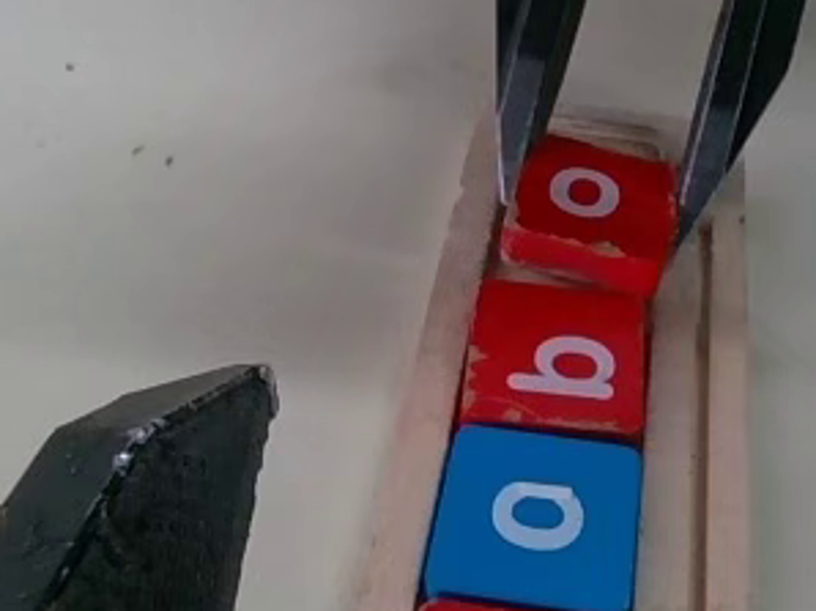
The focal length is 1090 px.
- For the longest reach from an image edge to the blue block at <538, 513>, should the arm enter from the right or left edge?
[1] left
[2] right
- [1] left
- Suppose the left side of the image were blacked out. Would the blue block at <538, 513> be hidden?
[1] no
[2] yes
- [1] no
